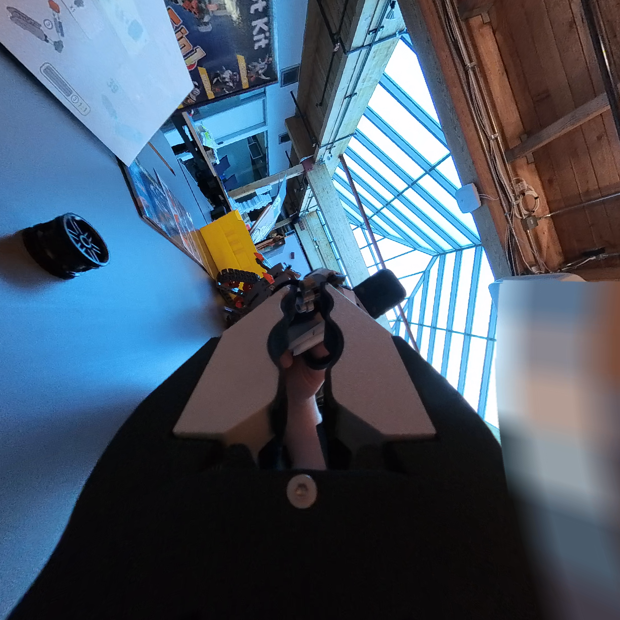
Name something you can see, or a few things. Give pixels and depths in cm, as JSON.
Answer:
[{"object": "tracked model", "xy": [244, 285], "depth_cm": 55.1}, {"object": "black wheel", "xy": [67, 246], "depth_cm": 12.9}]

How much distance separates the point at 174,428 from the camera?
0.065 metres

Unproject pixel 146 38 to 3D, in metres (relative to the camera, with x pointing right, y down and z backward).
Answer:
(-0.146, -0.244, -0.233)

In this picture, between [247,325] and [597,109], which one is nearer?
[247,325]

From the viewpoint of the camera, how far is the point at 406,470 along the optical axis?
0.057 metres

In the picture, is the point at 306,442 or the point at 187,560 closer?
the point at 187,560

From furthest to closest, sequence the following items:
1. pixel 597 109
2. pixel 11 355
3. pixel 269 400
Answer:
1. pixel 597 109
2. pixel 11 355
3. pixel 269 400

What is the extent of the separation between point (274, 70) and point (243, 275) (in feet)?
1.065

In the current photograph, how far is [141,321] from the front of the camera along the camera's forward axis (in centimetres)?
19.9

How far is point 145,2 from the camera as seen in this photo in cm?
21.4

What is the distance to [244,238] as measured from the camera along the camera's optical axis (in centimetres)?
61.2

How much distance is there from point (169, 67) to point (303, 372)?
0.349 meters

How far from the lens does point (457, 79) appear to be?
2.264 metres

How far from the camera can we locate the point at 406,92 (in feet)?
14.952

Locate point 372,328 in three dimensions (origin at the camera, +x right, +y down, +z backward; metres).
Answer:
(0.024, 0.007, -0.099)

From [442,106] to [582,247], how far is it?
1.796 metres

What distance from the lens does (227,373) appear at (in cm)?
8.1

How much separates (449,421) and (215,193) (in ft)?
16.715
